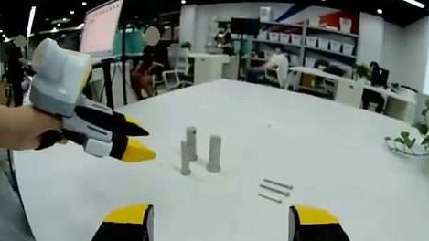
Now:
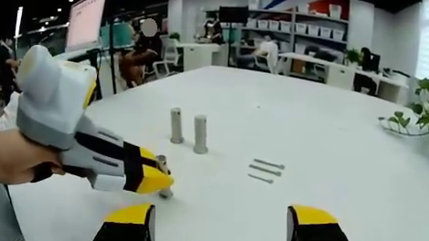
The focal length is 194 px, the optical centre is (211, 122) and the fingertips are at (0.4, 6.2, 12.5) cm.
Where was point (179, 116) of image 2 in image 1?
[194, 135]
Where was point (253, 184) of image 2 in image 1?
[263, 203]
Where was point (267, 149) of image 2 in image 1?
[276, 167]
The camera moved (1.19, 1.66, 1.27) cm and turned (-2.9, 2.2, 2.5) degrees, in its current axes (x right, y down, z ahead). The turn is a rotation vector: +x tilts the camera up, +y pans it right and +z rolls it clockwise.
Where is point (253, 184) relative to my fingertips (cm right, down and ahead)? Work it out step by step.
Same point in image 1: (263, 203)
Lens distortion: too large to triangulate
Depth by eye ≈ 26.2 cm
Right of the camera ≈ 6.0 cm
Down from the camera ≈ 8.8 cm
Offset = (right, down, depth) - fingertips = (6.0, 8.8, 26.2) - (0.4, 6.2, 12.5) = (5.6, 2.6, 13.7) cm
Is that point where the fingertips would close? no
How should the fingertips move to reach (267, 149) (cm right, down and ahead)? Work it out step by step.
Same point in image 1: (276, 167)
Lens distortion: small
With the camera's turn undone = (276, 167) rotated by (2.9, -2.2, -2.5) degrees = (269, 154)
Shift in y = 154 - 149 = 5 px, too small to triangulate
Depth by eye ≈ 34.5 cm
Right of the camera ≈ 10.3 cm
Down from the camera ≈ 5.0 cm
Offset = (right, down, depth) - fingertips = (10.3, 5.0, 34.5) - (0.4, 6.2, 12.5) = (9.9, -1.2, 22.0) cm
Is that point where the fingertips would close? no
